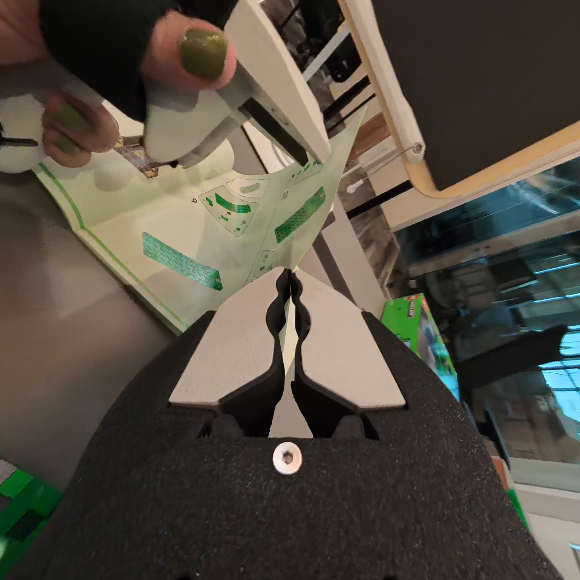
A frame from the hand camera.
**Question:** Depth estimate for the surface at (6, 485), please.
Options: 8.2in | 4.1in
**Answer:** 4.1in

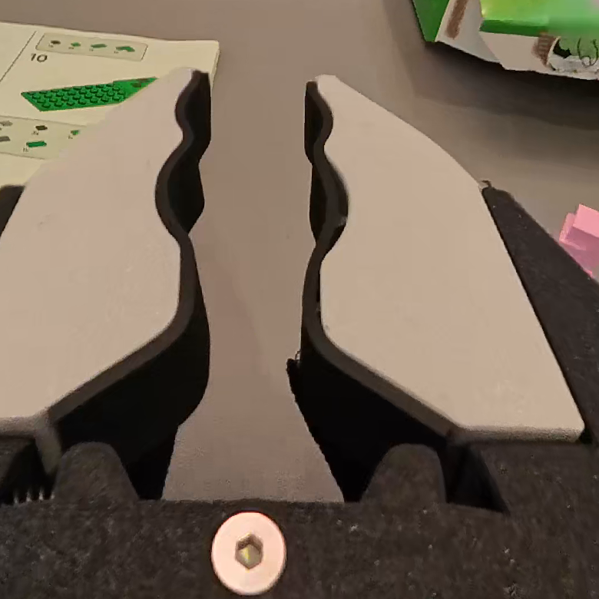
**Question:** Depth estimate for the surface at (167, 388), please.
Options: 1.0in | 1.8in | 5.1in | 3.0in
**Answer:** 3.0in

